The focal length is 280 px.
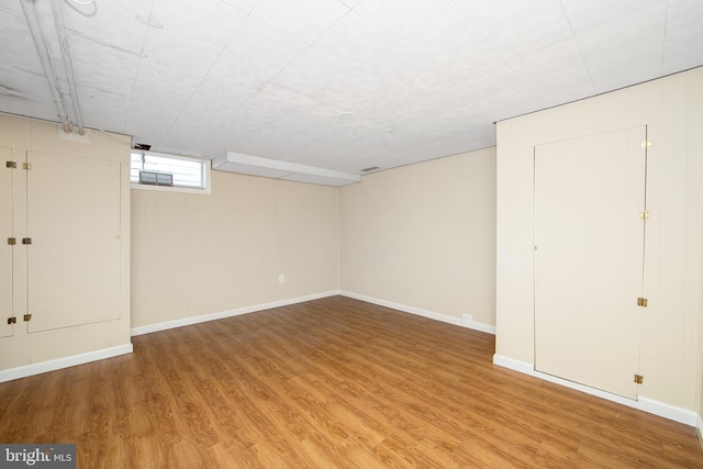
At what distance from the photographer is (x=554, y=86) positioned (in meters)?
2.32

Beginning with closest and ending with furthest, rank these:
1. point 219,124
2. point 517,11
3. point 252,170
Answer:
1. point 517,11
2. point 219,124
3. point 252,170

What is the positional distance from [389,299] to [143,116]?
180 inches

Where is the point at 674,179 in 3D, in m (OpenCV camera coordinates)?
(2.48, -0.42, 2.15)

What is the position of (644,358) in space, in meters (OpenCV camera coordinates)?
(2.38, 1.01, 2.29)

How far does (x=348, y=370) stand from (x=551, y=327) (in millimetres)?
2075

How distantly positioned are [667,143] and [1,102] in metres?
5.68

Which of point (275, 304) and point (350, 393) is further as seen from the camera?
point (275, 304)

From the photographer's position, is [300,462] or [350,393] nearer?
[300,462]

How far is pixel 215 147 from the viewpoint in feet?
13.0

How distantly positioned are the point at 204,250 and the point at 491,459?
4550 mm

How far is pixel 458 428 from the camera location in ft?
6.84

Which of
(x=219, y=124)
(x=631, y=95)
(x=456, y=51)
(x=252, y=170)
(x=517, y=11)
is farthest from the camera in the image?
(x=252, y=170)

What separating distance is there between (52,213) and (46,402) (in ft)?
6.17

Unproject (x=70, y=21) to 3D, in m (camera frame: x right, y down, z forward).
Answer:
(-1.57, -1.19, 1.57)

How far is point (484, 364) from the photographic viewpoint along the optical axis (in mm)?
3092

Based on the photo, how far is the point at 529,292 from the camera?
9.45ft

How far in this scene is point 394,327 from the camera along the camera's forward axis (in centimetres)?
431

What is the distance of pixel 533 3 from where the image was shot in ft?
4.87

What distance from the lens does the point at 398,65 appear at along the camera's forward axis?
6.61 ft

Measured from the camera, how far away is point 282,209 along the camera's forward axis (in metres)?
5.62

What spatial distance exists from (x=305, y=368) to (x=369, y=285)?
9.70 feet

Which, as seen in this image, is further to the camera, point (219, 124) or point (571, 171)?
point (219, 124)
